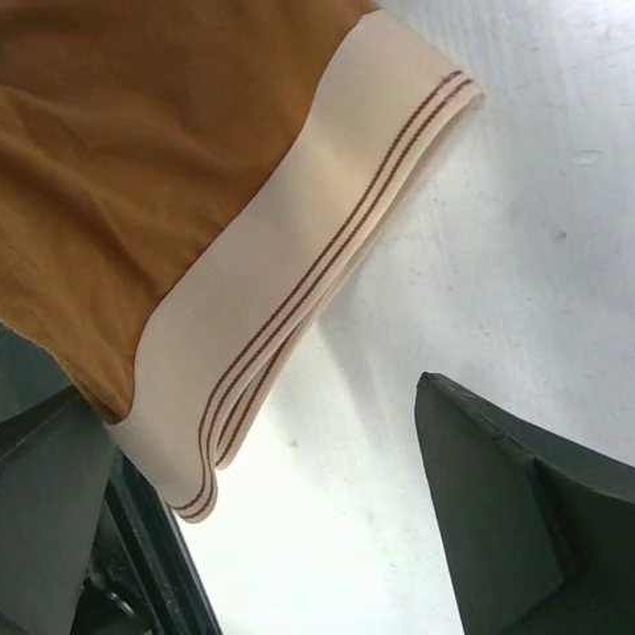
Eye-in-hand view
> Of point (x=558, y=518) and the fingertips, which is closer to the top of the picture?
the fingertips
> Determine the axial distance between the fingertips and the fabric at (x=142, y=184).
50 mm
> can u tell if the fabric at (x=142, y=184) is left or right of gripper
left
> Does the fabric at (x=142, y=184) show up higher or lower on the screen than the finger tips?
higher
